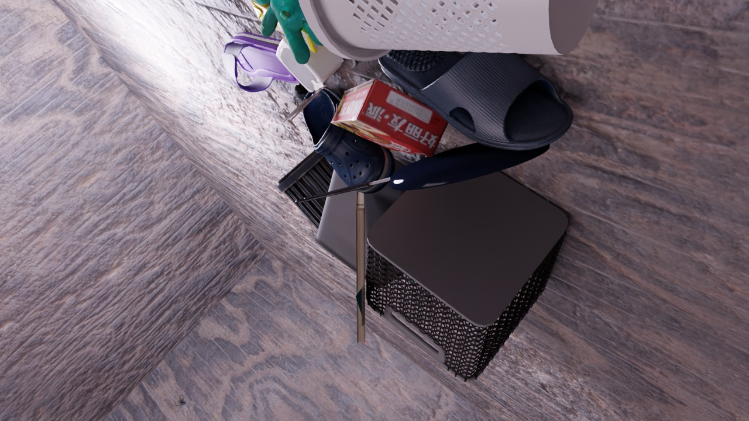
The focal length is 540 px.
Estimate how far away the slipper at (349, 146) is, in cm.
95.2
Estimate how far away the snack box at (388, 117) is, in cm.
77.8
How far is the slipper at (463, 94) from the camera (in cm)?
61.3
